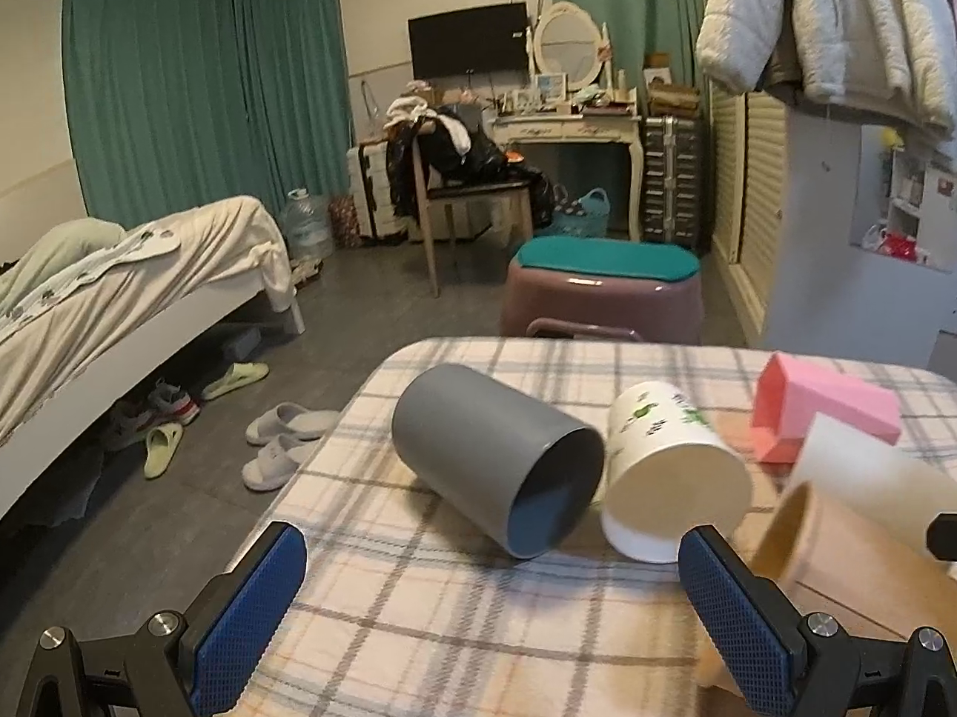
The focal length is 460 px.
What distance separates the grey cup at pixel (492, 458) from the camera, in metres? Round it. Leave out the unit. 0.20
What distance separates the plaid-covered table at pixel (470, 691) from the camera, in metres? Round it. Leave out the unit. 0.16
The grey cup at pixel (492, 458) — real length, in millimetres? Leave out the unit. 116
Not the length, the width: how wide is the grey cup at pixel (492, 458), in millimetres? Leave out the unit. 65
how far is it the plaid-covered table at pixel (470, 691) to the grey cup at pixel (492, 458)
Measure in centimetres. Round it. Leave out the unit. 10
